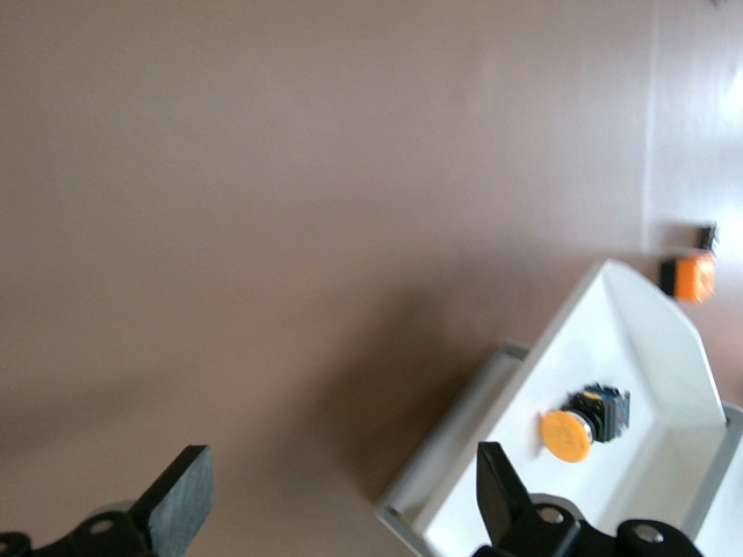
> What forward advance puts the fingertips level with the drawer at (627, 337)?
319 mm
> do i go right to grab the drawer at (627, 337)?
yep
